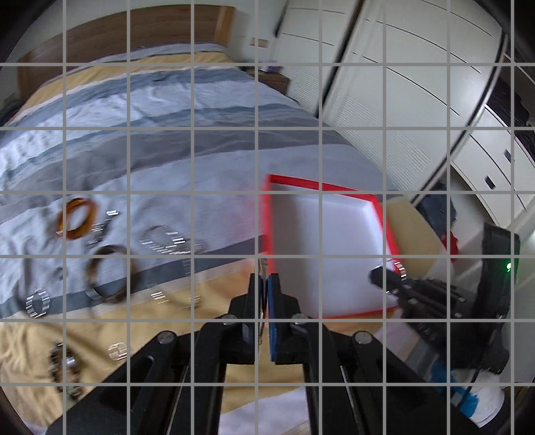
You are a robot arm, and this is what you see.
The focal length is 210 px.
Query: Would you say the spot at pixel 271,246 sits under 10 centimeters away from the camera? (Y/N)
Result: N
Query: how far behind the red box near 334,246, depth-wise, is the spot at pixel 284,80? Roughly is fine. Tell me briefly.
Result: The spot at pixel 284,80 is 113 centimeters farther back.
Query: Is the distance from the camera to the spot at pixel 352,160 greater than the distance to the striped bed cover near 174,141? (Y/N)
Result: Y
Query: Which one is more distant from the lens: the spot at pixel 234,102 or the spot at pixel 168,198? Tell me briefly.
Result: The spot at pixel 234,102, by depth.
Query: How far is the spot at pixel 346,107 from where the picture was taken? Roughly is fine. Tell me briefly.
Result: It's about 113 centimeters away.
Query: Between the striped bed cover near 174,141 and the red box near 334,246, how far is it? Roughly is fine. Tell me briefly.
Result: Just about 36 centimeters.
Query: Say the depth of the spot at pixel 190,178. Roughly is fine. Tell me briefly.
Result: 31 centimeters from the camera.
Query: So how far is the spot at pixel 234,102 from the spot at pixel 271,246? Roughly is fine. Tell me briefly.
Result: That's roughly 53 centimeters.
